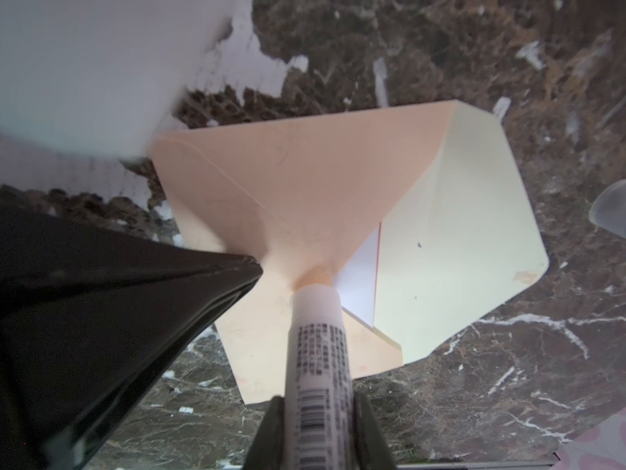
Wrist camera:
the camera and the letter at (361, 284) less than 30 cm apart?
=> yes
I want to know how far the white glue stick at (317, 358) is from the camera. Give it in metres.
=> 0.092
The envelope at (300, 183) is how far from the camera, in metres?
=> 0.106
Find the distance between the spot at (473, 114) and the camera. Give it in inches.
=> 4.1
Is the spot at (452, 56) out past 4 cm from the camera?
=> yes
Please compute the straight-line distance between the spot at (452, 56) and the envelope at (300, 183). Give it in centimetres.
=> 6.9
